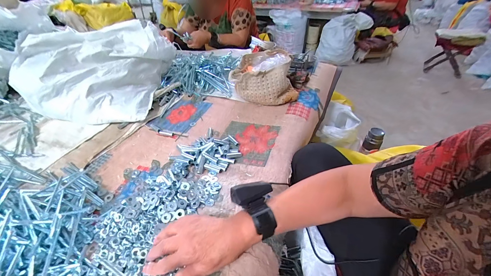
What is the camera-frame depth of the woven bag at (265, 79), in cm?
73.6
